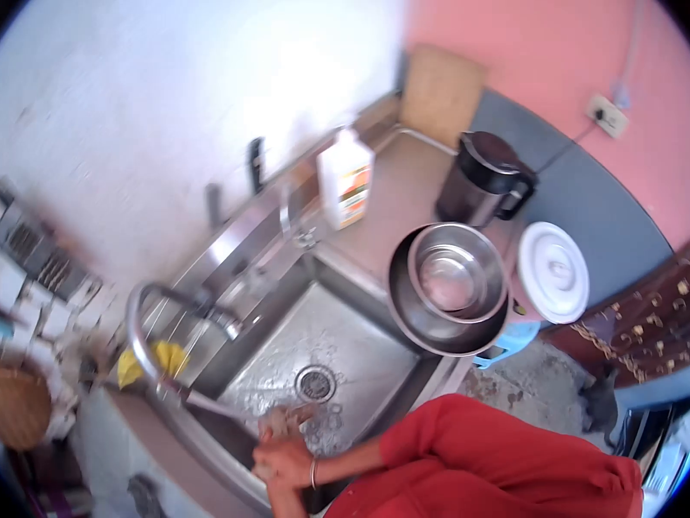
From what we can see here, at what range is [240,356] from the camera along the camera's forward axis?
2.350ft

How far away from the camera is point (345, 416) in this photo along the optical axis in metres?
0.653

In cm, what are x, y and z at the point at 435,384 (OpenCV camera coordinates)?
(20.1, 27.7, 51.5)

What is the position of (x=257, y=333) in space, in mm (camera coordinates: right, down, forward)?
(-253, 216, 720)

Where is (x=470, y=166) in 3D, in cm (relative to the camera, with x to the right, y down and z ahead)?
(29.3, -21.4, 54.1)

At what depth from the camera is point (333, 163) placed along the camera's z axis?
501mm

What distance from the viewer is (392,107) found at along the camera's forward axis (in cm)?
79.4

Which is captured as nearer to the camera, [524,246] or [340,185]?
[340,185]

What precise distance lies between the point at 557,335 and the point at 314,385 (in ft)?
5.747

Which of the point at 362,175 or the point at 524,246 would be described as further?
the point at 524,246

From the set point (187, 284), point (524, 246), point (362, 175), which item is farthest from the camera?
point (524, 246)

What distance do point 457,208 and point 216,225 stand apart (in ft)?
1.950

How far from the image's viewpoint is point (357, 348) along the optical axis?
2.442 ft

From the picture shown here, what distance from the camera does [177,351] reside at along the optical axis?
0.401 meters

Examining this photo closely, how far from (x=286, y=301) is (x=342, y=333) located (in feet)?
0.622

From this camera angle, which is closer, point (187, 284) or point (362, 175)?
point (187, 284)

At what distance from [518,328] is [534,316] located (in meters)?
0.087

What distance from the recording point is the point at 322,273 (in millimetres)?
807

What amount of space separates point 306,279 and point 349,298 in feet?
0.479

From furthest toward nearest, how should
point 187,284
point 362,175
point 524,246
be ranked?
point 524,246
point 362,175
point 187,284

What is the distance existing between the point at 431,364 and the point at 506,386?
1048 mm

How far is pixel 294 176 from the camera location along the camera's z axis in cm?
64.5

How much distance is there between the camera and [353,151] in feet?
1.591
